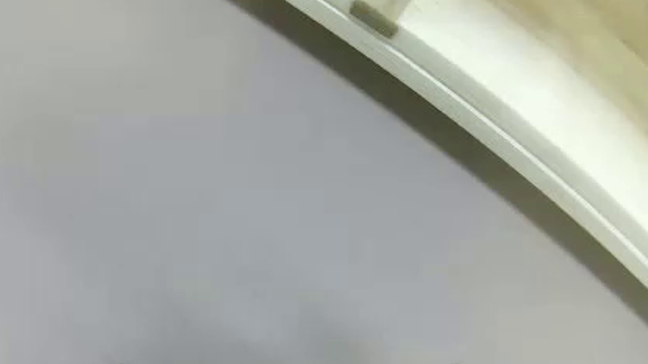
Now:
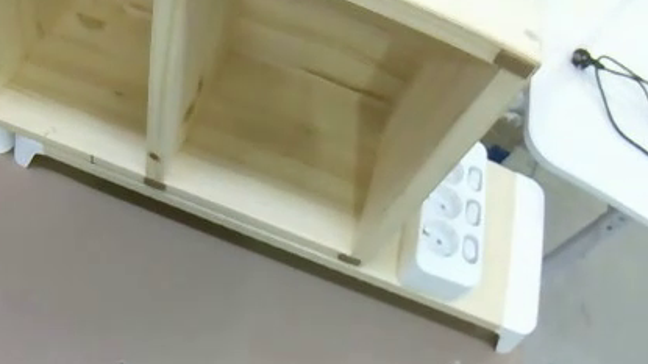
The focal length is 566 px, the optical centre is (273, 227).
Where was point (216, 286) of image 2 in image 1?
[428, 251]
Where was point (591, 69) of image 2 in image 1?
out of view
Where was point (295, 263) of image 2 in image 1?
[567, 240]
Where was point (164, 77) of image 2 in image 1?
out of view
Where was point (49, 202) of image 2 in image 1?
[139, 9]
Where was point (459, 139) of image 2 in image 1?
out of view
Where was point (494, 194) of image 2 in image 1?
out of view
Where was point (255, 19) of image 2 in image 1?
out of view
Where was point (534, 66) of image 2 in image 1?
out of view
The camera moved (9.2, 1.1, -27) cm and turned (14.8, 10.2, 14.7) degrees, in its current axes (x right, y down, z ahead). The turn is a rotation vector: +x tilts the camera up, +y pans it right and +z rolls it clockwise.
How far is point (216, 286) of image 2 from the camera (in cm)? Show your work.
In image 1: (428, 251)
Lens distortion: small
Corrected for the turn = (428, 251) rotated by (-14.8, -10.2, -14.7) degrees = (348, 370)
Parallax in x = 348 − 216 = 132 px
Pixels from centre = 348 − 273 = 75 px
Depth = (focal length × move right − pixels from centre × move ahead) / parallax = (566 × 9.2 − 75 × (-27)) / 132 = (5207.2 − (-2025)) / 132 = 7232.2 / 132 = 54.8 cm
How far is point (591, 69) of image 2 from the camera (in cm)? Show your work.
In image 1: out of view, so can't triangulate
Estimated depth ≈ 88.5 cm
